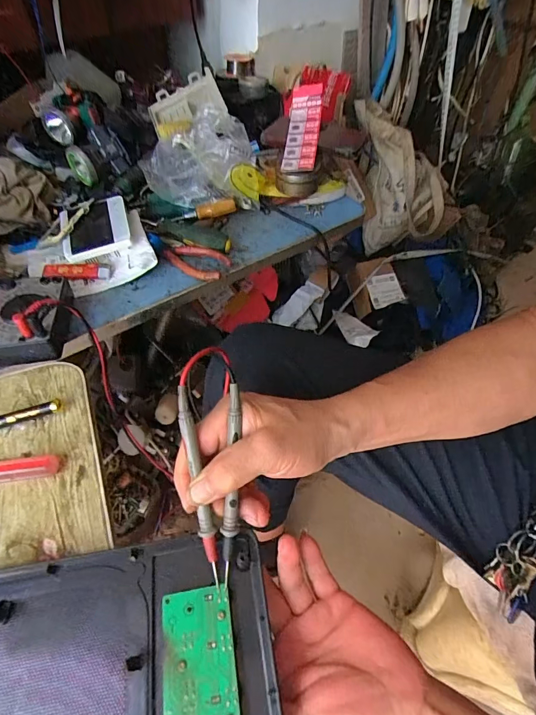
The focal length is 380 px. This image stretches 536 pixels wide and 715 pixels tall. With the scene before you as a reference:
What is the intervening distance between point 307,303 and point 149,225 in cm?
43.8

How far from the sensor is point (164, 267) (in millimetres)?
536

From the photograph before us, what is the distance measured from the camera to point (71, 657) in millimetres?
266

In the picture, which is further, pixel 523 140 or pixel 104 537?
pixel 523 140

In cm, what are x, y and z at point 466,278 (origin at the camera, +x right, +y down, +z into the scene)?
(54.1, -21.6, 104.8)

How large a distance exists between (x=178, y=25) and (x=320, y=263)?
0.552 metres

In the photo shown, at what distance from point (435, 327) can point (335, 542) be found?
0.571 metres

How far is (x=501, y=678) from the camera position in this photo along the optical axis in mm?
494

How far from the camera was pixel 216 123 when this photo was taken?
625 mm

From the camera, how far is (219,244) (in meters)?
0.553

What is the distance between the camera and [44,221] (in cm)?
56.9

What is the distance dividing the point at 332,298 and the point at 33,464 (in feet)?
2.437

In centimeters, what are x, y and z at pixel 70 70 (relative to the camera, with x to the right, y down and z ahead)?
(-33.7, -49.1, 65.7)

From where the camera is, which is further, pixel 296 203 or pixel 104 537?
pixel 296 203

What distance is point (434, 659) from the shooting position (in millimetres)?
586

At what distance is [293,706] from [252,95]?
86.2 centimetres

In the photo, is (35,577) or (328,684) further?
(35,577)

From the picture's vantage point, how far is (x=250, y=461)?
0.261 metres

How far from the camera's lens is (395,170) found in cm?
80.5

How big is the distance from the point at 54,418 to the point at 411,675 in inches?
14.18

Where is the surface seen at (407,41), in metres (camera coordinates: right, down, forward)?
(0.322, -0.727, 0.885)

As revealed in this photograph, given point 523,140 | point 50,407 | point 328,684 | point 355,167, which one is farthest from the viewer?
point 523,140

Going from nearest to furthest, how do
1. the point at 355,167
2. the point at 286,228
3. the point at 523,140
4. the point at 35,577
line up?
the point at 35,577 → the point at 286,228 → the point at 355,167 → the point at 523,140
